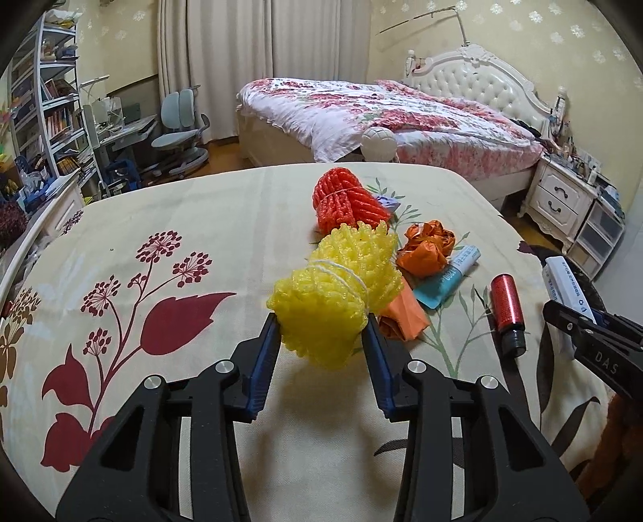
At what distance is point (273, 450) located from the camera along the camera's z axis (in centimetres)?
10.2

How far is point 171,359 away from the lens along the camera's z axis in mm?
136

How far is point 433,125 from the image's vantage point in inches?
28.40

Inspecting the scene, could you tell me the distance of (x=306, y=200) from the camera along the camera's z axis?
280 millimetres

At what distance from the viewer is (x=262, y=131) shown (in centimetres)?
137.7

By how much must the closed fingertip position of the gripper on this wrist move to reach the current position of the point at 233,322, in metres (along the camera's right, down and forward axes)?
(-0.062, 0.009, 0.031)

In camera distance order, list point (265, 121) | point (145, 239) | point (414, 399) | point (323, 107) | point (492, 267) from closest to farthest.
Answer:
point (414, 399)
point (492, 267)
point (145, 239)
point (323, 107)
point (265, 121)

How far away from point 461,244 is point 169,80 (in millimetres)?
2802

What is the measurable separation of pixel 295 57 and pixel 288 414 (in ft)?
10.125

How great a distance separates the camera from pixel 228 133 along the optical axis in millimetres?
2395

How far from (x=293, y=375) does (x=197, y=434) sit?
0.098 metres

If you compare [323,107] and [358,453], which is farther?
[323,107]

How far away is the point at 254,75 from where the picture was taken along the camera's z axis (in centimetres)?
206.1

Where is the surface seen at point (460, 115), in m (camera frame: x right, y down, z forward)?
(0.792, -0.829, 1.085)

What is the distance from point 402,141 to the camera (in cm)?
61.1

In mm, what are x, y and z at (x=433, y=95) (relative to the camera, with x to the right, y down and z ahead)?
(1196, -1770, 2047)

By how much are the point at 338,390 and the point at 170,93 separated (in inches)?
110.09

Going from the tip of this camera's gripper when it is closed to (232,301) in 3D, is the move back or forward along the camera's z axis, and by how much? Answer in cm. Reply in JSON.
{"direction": "forward", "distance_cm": 4.4}

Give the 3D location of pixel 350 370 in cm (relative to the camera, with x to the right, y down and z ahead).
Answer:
(1.7, 6.7, 13.9)

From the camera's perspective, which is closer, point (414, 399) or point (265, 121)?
point (414, 399)

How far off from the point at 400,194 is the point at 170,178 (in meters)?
2.179

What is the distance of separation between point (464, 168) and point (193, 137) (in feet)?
6.822

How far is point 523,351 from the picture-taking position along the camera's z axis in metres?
0.127

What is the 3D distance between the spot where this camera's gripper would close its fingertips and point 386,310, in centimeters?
4.2

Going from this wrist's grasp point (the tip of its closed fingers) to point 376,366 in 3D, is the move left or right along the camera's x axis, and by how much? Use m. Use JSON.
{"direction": "right", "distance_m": 0.019}

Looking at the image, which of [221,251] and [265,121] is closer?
[221,251]

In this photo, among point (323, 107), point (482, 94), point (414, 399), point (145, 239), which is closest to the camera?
point (414, 399)
